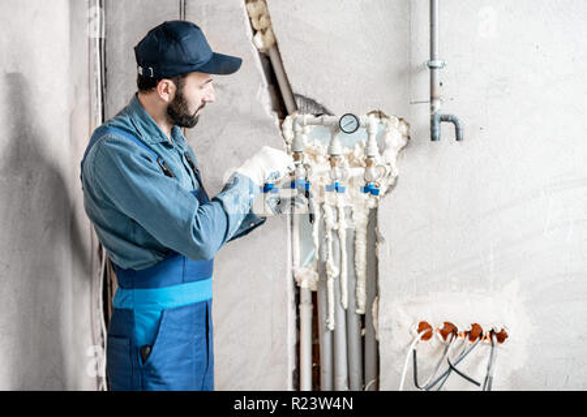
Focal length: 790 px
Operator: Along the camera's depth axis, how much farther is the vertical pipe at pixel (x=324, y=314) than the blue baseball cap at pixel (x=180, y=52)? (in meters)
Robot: roughly 0.34 m
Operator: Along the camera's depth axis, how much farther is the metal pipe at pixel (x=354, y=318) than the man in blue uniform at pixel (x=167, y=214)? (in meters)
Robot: roughly 0.41 m
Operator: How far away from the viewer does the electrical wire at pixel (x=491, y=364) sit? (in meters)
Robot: roughly 2.05 m
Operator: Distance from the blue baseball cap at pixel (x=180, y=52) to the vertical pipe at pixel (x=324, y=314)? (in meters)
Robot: roughly 0.82 m
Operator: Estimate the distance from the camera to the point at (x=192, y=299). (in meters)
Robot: roughly 1.91 m
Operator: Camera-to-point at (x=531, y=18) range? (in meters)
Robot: roughly 2.01 m
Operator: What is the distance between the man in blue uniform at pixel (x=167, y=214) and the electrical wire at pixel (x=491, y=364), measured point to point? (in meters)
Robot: roughly 0.93 m
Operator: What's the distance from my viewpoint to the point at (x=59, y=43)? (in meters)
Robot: roughly 2.06 m
